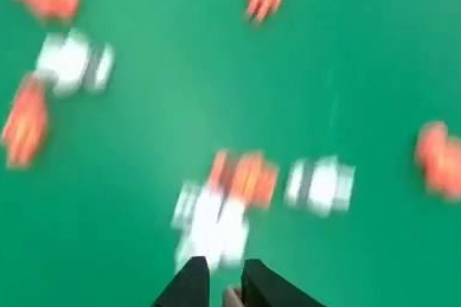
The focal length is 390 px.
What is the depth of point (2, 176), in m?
0.210
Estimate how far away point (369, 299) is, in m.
0.224
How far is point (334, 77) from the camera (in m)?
0.238
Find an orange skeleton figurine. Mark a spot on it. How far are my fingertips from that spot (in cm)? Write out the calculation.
Where the fingertips would meet: at (233, 274), depth ≈ 10.9 cm
Orange skeleton figurine: at (21, 138), depth ≈ 20.7 cm
Ahead = object depth − fingertip depth = 20.7 − 10.9 = 9.8 cm
Right of the fingertips ≈ -10.4 cm
Down from the fingertips ≈ -5.7 cm
Distance = √(ahead² + right² + down²) = √(9.8² + (-10.4)² + (-5.7)²) = 15.4 cm
